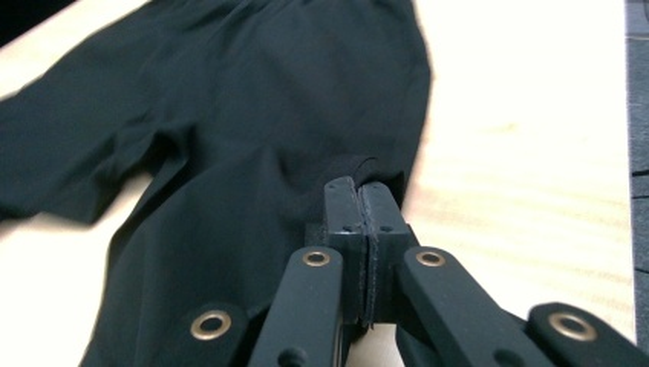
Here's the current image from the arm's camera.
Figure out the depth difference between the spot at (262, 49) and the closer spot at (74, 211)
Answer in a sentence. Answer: The depth gap between the spot at (74, 211) and the farther spot at (262, 49) is 6.8 centimeters.
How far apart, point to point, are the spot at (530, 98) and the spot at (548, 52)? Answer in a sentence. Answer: A string stretched from the spot at (530, 98) to the spot at (548, 52) would measure 5.9 centimeters.
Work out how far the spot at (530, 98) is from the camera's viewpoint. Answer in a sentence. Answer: Measured from the camera, the spot at (530, 98) is 24.7 centimeters away.
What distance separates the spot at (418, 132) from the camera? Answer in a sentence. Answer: Seen from the camera, the spot at (418, 132) lies at a depth of 24.5 centimeters.
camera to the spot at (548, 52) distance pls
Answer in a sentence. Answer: The estimated depth of the spot at (548, 52) from the camera is 27.1 centimeters.
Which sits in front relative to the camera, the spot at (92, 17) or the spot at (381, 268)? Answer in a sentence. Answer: Between the spot at (92, 17) and the spot at (381, 268), the one more in the foreground is the spot at (381, 268).
